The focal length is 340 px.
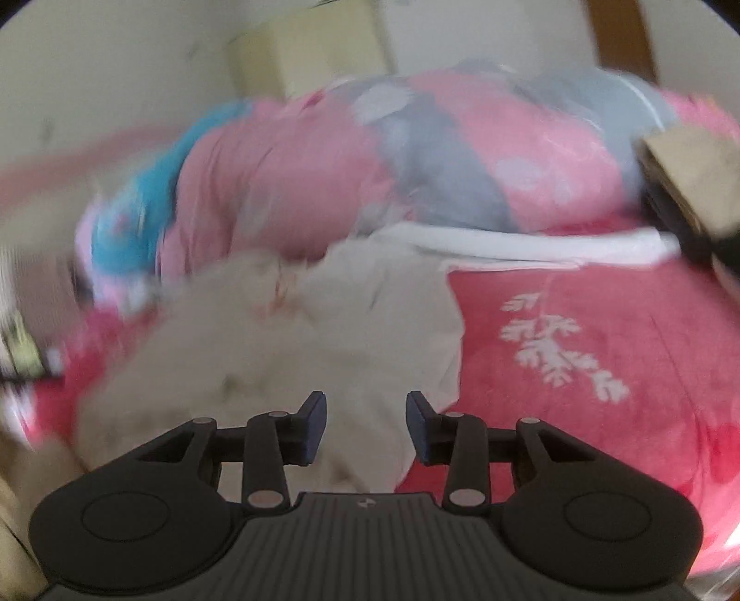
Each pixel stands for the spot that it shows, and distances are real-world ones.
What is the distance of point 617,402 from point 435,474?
14.9 centimetres

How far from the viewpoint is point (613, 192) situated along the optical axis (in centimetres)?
39.8

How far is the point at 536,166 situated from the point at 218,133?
51.2cm

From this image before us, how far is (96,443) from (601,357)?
51.4 cm

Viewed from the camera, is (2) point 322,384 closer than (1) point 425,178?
Yes

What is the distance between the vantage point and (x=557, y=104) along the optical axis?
1.320ft

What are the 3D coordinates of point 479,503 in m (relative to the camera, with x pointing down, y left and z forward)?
(0.034, -0.021, 0.056)

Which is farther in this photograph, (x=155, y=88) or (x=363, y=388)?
(x=155, y=88)

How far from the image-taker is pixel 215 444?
0.274 feet

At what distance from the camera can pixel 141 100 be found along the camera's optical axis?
3.998 feet

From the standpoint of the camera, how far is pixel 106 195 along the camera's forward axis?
1.05 meters

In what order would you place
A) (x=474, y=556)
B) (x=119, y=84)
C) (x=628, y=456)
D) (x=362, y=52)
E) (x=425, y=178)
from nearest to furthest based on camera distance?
1. (x=474, y=556)
2. (x=628, y=456)
3. (x=425, y=178)
4. (x=119, y=84)
5. (x=362, y=52)

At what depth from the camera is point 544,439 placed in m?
0.08

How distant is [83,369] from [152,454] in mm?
620

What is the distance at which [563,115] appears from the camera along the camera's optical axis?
38.7 cm

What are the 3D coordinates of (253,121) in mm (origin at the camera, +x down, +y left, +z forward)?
(-354, 202, 520)

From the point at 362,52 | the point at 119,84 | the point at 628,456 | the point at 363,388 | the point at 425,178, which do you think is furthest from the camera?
the point at 362,52

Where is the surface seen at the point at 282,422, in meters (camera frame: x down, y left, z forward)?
(0.031, 0.026, 0.100)

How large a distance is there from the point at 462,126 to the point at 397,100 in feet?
0.38

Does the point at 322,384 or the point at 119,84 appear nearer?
the point at 322,384

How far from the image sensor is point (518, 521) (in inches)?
1.91

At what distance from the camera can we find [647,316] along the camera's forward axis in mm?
269

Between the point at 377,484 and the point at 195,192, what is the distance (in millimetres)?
533
